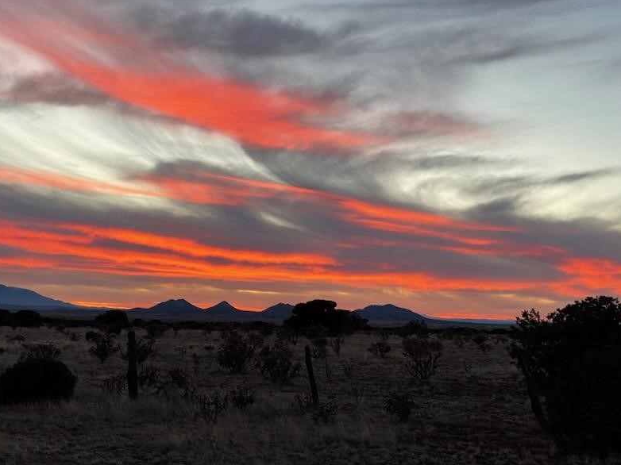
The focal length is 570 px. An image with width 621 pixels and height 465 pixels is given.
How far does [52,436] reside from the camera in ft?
46.6

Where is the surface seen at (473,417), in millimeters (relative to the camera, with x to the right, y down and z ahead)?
(5423, 6172, 18941)

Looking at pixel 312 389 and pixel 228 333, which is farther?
pixel 228 333

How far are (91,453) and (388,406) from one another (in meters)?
9.36

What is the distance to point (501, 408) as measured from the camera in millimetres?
20746

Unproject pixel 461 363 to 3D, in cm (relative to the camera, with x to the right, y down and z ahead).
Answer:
(967, 837, 3646)

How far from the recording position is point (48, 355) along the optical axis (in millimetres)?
30710

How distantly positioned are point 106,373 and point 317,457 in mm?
18784

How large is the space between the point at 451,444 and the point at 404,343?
24084 mm

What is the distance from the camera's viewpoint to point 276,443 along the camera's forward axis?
569 inches

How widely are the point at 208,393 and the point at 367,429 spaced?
9.27 m

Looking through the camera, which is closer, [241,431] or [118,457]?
[118,457]

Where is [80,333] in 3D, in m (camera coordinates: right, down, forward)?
(-26.47, 11.70, 65.89)

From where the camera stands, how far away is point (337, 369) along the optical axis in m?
32.4

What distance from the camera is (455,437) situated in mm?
15691

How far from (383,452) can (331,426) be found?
8.15ft

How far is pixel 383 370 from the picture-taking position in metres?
32.0

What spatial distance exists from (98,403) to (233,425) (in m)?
5.89

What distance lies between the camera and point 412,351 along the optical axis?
102 ft

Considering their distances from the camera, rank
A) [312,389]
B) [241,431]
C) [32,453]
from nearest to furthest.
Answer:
[32,453] → [241,431] → [312,389]

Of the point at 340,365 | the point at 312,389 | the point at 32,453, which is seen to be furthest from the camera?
the point at 340,365

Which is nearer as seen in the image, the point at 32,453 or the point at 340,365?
the point at 32,453

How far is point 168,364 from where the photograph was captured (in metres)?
34.4
